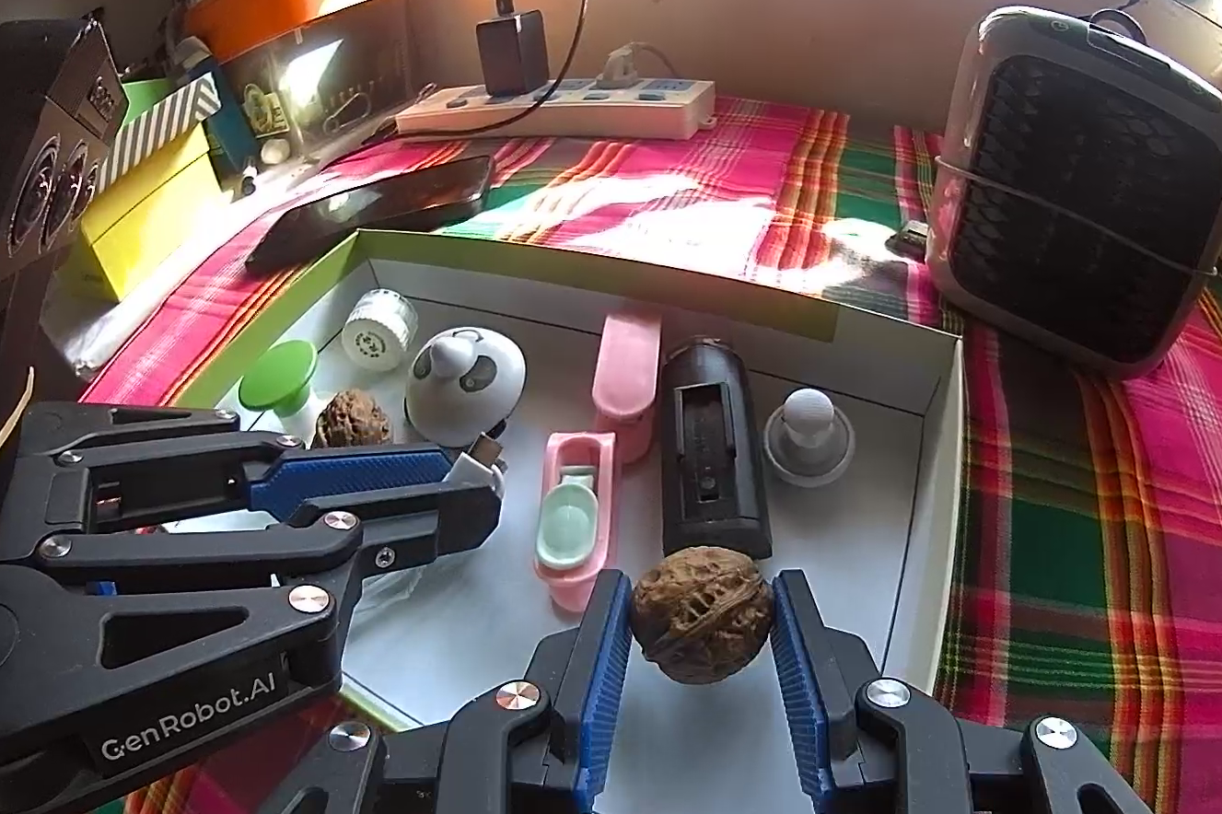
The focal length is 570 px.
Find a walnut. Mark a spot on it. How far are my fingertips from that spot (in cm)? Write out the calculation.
Where the fingertips would meet: pixel (699, 601), depth ≈ 12.9 cm
Walnut: pixel (701, 610), depth ≈ 10.6 cm
Ahead = object depth − fingertip depth = 10.6 − 12.9 = -2.3 cm
Right of the fingertips ≈ 0.0 cm
Down from the fingertips ≈ -0.5 cm
Total distance = √(ahead² + right² + down²) = √((-2.3)² + 0.0² + (-0.5)²) = 2.4 cm
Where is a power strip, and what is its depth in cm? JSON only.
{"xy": [665, 107], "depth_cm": 32.2}
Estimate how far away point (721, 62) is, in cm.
42.0
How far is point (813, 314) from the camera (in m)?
0.164
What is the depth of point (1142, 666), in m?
0.120
